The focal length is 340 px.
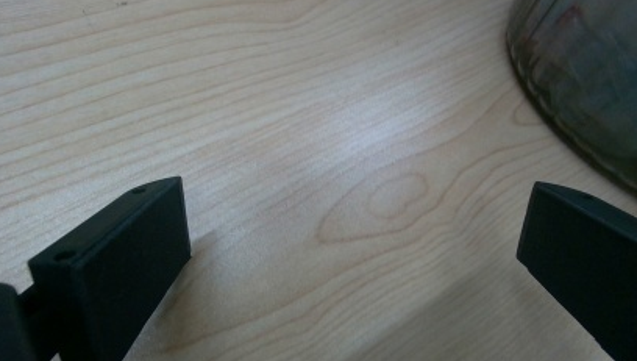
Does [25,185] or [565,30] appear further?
[565,30]

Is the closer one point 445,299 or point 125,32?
point 445,299

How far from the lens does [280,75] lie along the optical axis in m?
0.137

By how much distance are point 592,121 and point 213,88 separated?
145mm

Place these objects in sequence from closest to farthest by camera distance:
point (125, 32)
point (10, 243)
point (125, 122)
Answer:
point (10, 243) → point (125, 122) → point (125, 32)

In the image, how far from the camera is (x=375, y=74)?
144mm

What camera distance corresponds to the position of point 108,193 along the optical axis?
106 millimetres

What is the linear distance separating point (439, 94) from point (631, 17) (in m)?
0.063

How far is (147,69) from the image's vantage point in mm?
131

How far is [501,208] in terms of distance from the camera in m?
0.118

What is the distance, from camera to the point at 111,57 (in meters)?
0.132

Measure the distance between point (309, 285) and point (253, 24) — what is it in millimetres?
115

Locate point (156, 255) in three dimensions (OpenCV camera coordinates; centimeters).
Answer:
(-3.4, 1.6, 7.2)

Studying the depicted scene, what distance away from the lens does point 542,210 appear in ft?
0.265

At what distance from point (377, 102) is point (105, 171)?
10.0cm

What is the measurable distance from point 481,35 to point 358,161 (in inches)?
4.04

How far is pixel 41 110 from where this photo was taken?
0.117m

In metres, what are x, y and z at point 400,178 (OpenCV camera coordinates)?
(0.029, -0.001, 0.119)

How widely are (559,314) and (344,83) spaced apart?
0.357 feet

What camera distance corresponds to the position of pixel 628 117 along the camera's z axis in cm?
11.7

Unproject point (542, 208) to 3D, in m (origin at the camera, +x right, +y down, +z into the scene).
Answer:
(0.054, 0.007, 0.081)

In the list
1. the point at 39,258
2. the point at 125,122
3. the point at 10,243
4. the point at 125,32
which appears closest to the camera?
the point at 39,258

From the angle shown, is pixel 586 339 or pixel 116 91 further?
pixel 116 91
